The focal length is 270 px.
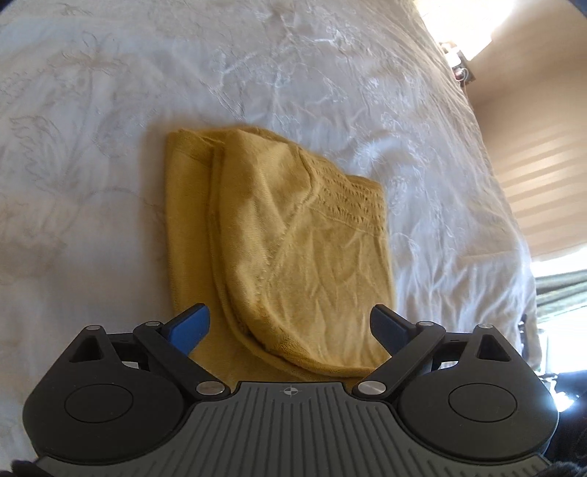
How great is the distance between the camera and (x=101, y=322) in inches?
5.06

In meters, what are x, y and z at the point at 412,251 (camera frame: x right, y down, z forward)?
(0.165, 0.006, 0.345)

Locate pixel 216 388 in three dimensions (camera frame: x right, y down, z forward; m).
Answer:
(-0.019, 0.036, 0.061)

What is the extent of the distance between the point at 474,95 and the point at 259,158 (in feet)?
7.156

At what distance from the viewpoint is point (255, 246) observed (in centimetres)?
17.7

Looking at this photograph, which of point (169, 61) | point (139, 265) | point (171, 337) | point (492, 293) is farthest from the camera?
point (492, 293)

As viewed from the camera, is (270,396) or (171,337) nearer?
(270,396)

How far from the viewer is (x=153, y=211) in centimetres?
16.2

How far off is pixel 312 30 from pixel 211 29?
0.194m

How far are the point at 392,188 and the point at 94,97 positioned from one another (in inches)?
13.40

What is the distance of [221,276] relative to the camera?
0.168 meters

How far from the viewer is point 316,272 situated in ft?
0.696

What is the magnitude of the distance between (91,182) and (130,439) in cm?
15.7

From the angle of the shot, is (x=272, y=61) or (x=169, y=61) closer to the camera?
(x=169, y=61)

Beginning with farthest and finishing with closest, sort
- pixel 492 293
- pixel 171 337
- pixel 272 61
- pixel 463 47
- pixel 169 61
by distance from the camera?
pixel 463 47 > pixel 492 293 > pixel 272 61 > pixel 169 61 > pixel 171 337

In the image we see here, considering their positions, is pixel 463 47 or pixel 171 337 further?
pixel 463 47

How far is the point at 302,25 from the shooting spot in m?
0.315

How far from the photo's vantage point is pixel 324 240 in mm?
225

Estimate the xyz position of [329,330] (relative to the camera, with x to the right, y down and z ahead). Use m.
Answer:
(0.030, 0.065, 0.203)

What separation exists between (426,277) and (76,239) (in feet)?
1.325

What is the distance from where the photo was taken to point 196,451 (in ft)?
0.130

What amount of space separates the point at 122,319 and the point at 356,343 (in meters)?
0.181

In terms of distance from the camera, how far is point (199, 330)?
0.120 metres
